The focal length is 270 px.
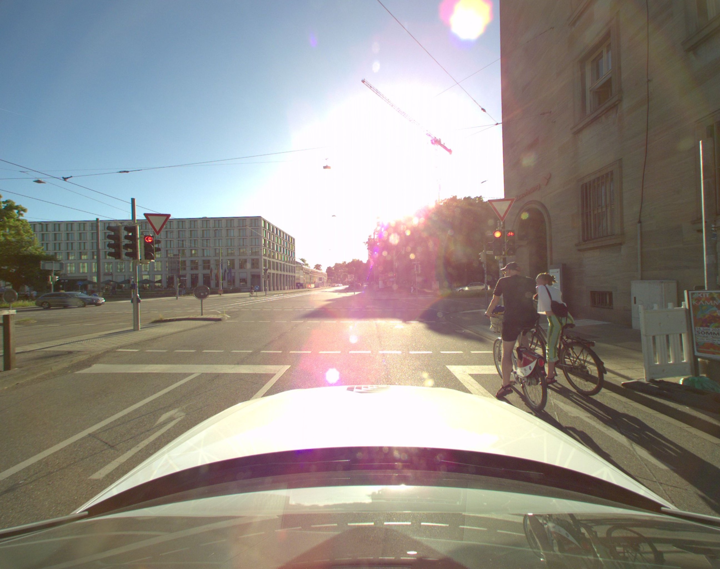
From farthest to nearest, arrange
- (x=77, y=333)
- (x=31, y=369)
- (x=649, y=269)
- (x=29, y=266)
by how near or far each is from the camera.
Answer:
1. (x=29, y=266)
2. (x=77, y=333)
3. (x=649, y=269)
4. (x=31, y=369)

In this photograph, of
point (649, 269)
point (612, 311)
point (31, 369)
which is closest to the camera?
point (31, 369)

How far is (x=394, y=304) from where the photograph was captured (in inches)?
775

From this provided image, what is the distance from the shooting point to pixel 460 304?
18.6 m

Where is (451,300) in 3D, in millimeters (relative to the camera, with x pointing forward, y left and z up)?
(22152, -7102, -1406)

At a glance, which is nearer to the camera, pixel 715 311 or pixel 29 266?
pixel 715 311

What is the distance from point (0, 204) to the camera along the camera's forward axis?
130ft

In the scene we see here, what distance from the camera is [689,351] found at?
11.8ft

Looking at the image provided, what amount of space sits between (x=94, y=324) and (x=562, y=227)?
1966 cm

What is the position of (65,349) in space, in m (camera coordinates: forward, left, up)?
(6.60, 7.33, -1.62)

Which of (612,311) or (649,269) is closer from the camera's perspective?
(649,269)

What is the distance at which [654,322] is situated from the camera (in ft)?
12.1

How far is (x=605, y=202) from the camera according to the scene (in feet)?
28.1

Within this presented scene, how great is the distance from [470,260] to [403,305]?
27806 mm

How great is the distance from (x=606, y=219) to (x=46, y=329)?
807 inches

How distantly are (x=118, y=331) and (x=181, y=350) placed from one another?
15.7 feet

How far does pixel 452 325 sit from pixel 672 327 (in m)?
6.65

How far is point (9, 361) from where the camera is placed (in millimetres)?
4887

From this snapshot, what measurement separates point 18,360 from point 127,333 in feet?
12.5

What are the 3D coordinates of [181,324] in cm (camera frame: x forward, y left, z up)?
(1031, 704, -157)

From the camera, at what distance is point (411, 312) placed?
1495cm

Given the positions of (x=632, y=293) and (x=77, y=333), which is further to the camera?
(x=77, y=333)

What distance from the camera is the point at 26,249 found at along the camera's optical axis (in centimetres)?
3640
